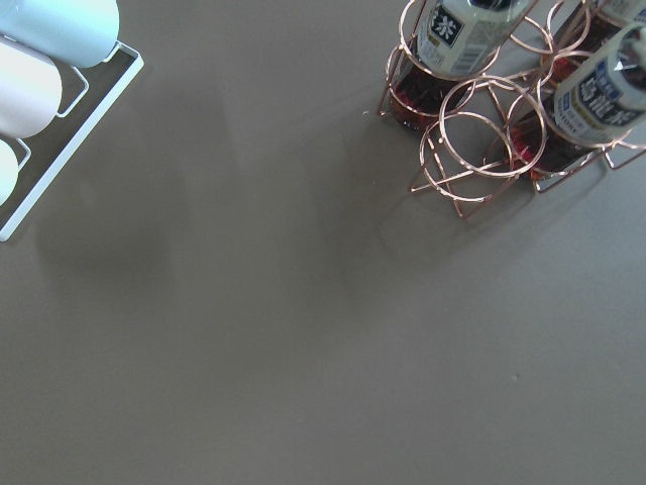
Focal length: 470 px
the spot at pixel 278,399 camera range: 0.414 metres
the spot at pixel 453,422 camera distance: 0.419 metres
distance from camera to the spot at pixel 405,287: 0.448 metres
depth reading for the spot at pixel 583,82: 0.350 metres
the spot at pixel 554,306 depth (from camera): 0.455 metres
